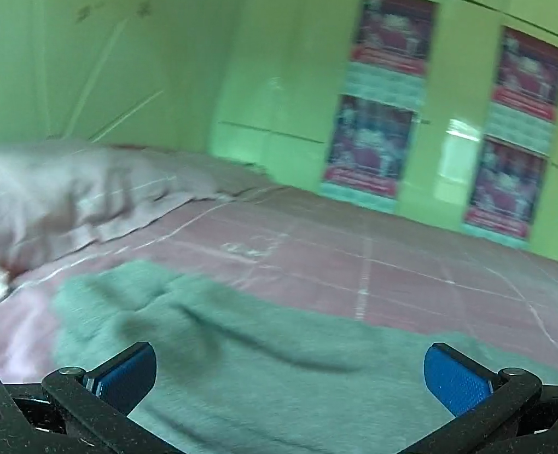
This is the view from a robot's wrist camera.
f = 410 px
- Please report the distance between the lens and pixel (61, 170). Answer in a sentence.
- In this image, the depth of pixel (61, 170) is roughly 583 mm.
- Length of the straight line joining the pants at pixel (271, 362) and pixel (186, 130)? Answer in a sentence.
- Between the pants at pixel (271, 362) and pixel (186, 130), the distance is 1561 mm.
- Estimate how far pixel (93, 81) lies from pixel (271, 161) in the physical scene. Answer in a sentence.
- The direct distance between pixel (271, 161) and pixel (93, 81) works out to 1194 mm.
